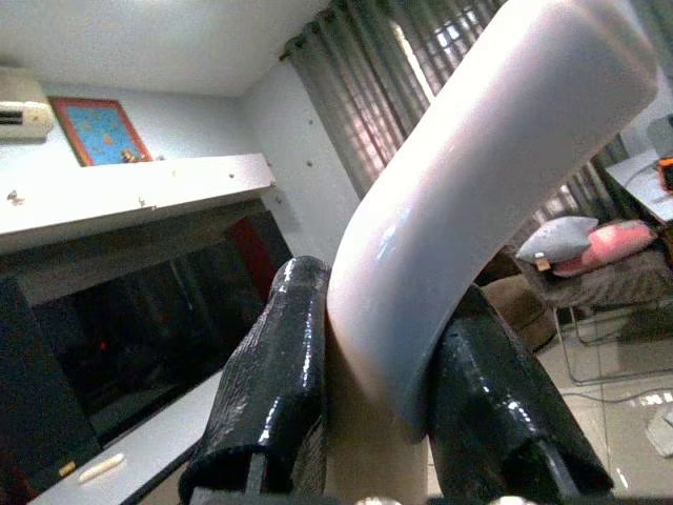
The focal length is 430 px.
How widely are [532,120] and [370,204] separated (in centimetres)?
2.7

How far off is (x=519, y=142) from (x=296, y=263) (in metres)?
0.046

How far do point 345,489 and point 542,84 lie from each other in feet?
0.243

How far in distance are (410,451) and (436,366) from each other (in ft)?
0.060

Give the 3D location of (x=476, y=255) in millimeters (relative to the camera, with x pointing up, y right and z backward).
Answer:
(-1, 22, -66)

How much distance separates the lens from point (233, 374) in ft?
0.193

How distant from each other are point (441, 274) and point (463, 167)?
0.016 meters

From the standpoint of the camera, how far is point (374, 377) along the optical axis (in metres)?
0.067

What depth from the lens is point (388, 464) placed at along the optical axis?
0.238ft

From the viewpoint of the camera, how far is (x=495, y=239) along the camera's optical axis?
0.218 feet

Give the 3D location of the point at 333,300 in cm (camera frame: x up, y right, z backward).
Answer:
(-0.9, -0.1, -7.1)

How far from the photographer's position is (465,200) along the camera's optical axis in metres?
0.063

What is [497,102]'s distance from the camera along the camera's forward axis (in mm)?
61

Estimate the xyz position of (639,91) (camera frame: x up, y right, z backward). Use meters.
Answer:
(0.023, 0.044, -0.062)

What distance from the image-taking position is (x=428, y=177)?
64mm

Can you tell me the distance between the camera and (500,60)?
0.062 m

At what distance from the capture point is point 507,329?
6.5cm
